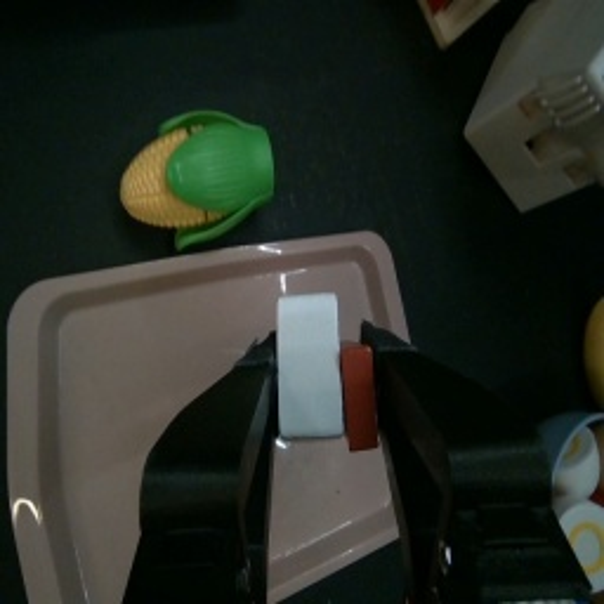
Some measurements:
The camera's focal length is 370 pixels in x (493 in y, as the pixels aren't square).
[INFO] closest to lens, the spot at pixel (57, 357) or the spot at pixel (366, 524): The spot at pixel (57, 357).
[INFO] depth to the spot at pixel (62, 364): 21.7 centimetres.
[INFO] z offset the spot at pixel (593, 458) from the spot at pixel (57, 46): 6.6 centimetres.
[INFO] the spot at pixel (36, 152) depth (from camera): 22.7 centimetres.
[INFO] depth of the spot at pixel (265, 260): 25.6 centimetres.
